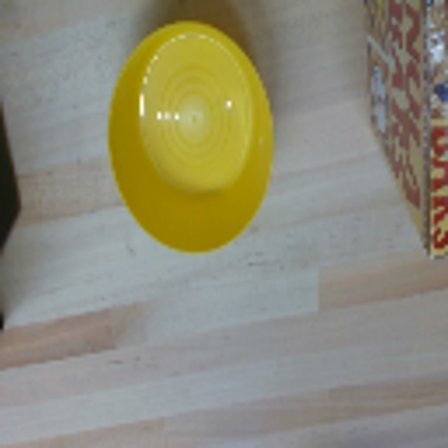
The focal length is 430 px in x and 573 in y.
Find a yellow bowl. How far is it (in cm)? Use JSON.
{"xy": [190, 127], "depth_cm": 33.5}
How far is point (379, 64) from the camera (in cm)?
29.0
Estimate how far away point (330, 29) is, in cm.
31.2
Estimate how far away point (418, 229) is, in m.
0.253
